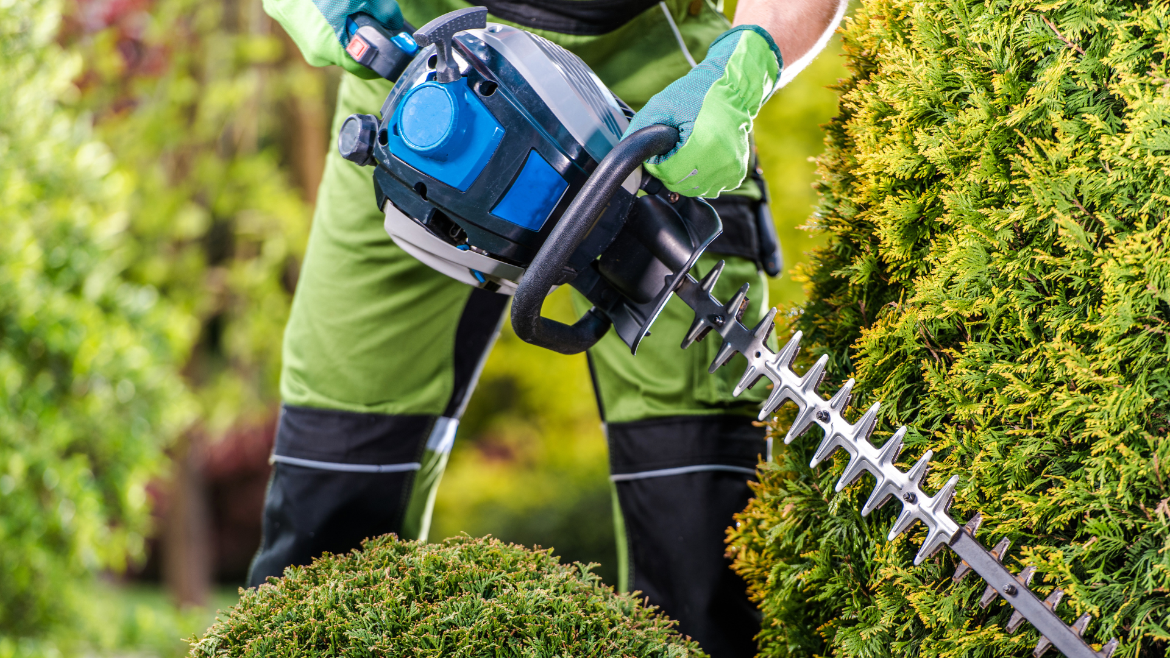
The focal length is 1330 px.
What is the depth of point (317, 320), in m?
1.412
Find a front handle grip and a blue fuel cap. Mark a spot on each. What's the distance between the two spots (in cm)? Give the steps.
Front handle grip: pixel (572, 239), depth ≈ 104.5 cm
Blue fuel cap: pixel (432, 119), depth ≈ 109.3 cm
Gap across the image ≈ 15.3 cm
Depth gap = 109.3 − 104.5 = 4.8 cm
Total distance = √(gap across the image² + depth gap²) = √(15.3² + 4.8²) = 16.0 cm
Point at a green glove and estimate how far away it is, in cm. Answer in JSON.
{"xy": [714, 113], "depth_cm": 109.7}
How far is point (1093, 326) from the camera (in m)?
0.976
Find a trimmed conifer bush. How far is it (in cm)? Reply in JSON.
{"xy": [440, 609], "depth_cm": 103.0}
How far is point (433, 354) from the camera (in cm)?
143.3
